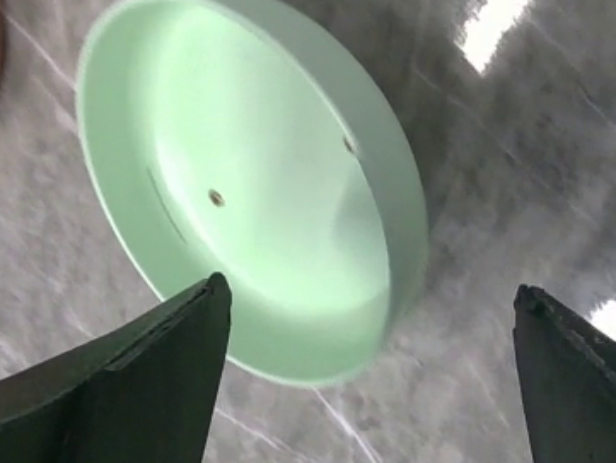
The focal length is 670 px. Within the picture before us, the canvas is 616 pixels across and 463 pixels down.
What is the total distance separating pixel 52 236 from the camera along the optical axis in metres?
0.267

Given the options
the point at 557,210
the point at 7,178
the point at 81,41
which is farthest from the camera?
the point at 7,178

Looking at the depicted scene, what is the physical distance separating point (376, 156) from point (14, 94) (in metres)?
0.164

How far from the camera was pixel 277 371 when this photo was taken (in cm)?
20.1

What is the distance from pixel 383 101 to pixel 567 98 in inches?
2.03

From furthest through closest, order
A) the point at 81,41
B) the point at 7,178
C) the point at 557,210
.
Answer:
the point at 7,178
the point at 81,41
the point at 557,210

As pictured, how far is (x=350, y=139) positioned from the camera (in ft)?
0.454

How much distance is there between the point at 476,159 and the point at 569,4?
0.047m

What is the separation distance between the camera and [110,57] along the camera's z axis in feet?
0.613

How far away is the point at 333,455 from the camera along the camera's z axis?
0.240 meters

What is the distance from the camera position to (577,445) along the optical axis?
0.096 m

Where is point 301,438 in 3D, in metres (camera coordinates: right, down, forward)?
(-0.002, 0.074, 0.244)

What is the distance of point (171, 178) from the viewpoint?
224 mm

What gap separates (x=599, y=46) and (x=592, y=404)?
4.02 inches

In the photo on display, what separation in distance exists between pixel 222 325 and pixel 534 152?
0.300 ft

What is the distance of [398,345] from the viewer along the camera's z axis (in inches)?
8.33

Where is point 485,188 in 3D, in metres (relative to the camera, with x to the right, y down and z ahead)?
(0.049, -0.012, 0.181)

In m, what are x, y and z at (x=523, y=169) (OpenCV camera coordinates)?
(0.058, -0.017, 0.175)

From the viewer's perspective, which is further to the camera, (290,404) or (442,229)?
(290,404)

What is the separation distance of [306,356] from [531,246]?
7.4cm

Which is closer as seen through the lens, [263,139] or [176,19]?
[176,19]

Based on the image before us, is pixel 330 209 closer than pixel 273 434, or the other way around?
pixel 330 209

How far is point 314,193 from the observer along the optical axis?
20.2cm
